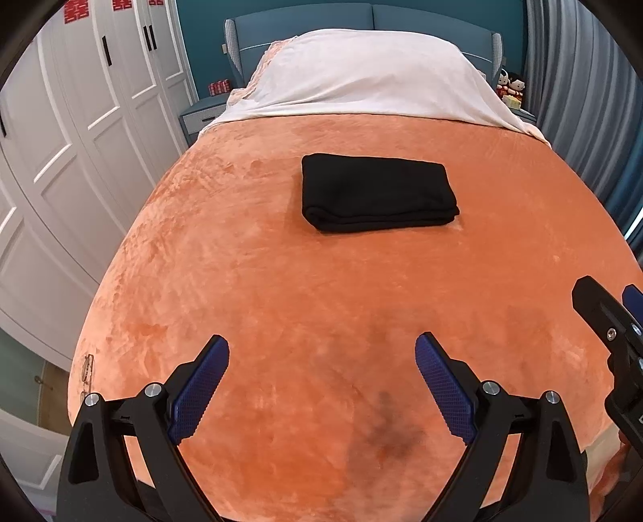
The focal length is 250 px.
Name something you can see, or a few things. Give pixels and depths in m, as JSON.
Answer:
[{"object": "pants", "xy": [378, 193], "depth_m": 0.444}, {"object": "pale pink sheet", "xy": [370, 76], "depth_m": 0.759}, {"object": "orange plush blanket", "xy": [322, 289], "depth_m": 0.377}]

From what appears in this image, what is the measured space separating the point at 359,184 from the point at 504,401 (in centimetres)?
44.8

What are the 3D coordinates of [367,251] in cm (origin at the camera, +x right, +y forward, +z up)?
(7.5, 41.5, 3.1)

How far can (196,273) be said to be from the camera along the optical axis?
1.351ft

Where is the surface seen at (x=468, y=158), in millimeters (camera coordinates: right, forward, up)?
(441, 607, 338)

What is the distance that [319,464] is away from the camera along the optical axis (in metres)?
0.224

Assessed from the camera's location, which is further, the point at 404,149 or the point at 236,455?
the point at 404,149

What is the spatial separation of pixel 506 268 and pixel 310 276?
36.2 centimetres

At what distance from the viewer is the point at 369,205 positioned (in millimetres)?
432

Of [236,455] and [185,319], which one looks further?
[185,319]

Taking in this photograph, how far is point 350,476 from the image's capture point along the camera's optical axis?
8.36 inches

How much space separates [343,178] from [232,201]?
25.8 cm

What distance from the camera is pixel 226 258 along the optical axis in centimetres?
42.9

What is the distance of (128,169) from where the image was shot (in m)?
0.964

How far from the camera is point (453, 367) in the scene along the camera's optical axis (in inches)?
3.30

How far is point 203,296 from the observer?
380mm

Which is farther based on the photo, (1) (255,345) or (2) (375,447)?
(1) (255,345)

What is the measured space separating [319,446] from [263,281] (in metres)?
0.261
